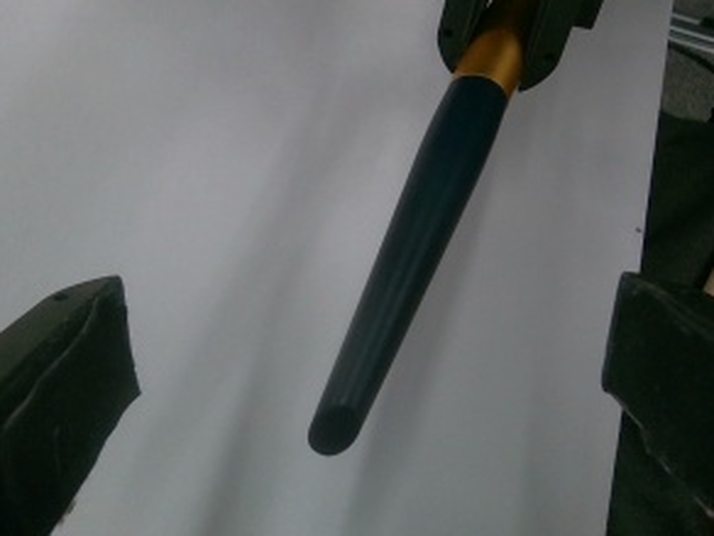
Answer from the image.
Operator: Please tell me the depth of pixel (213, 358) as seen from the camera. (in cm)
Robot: 17.5 cm
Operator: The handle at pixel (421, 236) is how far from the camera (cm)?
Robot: 12.3 cm
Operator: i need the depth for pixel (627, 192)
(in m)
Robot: 0.223 m
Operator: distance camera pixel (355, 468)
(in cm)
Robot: 17.0 cm
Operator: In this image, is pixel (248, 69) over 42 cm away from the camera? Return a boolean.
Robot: false
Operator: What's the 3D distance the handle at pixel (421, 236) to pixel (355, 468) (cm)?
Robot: 8.7 cm
